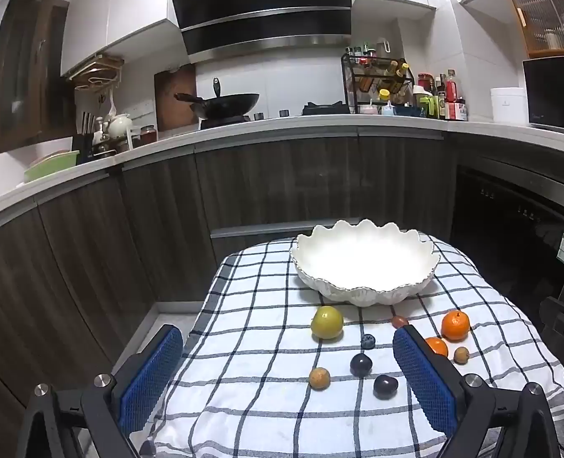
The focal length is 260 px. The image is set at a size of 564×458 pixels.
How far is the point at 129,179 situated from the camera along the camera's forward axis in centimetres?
91.2

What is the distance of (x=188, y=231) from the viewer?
0.988 meters

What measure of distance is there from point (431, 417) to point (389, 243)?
52.2cm

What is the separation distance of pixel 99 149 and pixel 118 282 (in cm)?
90.8

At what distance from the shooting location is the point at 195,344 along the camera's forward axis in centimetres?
34.6

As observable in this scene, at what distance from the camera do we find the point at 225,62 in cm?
121.0

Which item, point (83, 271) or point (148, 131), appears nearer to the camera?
point (83, 271)

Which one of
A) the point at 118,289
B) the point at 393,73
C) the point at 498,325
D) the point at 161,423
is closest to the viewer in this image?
the point at 161,423

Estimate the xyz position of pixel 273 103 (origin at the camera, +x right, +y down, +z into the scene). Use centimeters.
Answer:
(-5.1, -69.9, 130.2)

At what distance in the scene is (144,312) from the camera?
1.015 metres

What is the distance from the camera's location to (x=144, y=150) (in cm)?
84.8

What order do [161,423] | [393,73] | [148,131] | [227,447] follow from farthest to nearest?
1. [148,131]
2. [393,73]
3. [161,423]
4. [227,447]

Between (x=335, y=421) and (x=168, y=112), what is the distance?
5.204 ft

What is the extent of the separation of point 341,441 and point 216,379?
177 mm

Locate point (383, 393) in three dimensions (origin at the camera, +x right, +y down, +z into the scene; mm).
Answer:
(114, 182, 227)

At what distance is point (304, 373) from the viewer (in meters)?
0.287

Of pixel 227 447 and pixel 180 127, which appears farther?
pixel 180 127

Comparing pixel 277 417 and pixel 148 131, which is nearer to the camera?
pixel 277 417

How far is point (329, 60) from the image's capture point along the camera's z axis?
1186mm

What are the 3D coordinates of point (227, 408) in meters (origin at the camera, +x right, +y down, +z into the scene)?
(-0.065, 0.208, 0.241)

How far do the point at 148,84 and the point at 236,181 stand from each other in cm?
102.5

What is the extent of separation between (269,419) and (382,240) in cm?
45.1

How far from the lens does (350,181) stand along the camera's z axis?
2.937 ft
